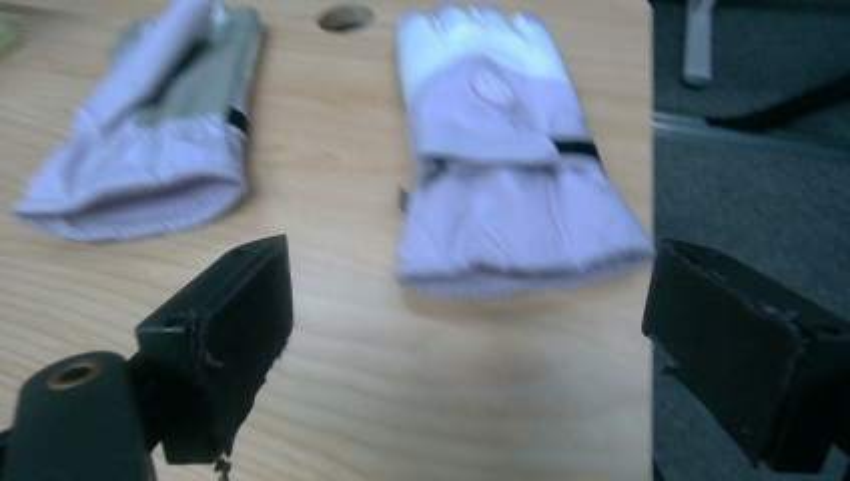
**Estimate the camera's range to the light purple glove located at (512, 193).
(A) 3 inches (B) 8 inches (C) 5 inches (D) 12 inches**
B

